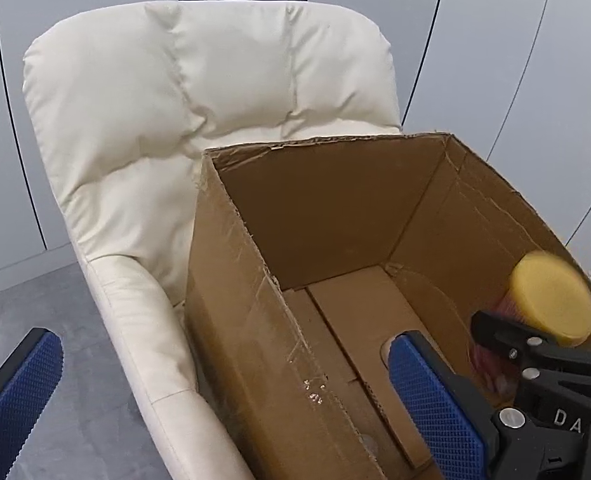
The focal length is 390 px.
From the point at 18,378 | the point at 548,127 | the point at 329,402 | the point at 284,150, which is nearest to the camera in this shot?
the point at 18,378

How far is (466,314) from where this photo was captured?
1.440 feet

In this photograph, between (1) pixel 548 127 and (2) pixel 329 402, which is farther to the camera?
(1) pixel 548 127

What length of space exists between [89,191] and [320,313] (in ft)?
0.955

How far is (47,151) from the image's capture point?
295 mm

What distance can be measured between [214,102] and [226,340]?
283mm

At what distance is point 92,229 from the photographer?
328 millimetres

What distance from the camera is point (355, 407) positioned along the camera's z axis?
380mm

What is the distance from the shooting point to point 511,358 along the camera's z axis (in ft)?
0.506

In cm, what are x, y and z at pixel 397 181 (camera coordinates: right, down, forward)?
(11.2, -6.2, 41.3)

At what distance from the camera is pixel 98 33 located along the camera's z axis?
1.004 ft

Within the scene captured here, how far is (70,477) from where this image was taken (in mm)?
561

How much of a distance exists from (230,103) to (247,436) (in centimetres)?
35.9

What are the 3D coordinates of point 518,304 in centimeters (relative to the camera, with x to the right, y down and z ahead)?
(10.9, 3.1, 16.4)

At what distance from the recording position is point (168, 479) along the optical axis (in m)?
0.624

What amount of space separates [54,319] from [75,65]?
72.5 centimetres

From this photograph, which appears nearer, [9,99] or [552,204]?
[9,99]

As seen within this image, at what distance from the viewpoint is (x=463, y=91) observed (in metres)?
1.391

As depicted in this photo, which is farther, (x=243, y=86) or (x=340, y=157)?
(x=243, y=86)

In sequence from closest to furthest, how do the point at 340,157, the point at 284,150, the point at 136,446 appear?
the point at 284,150, the point at 340,157, the point at 136,446

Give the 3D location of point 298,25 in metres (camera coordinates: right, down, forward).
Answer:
(0.014, -0.286, 0.468)

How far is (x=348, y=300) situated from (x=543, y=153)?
3.996 ft

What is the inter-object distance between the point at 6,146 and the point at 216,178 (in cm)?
64.4
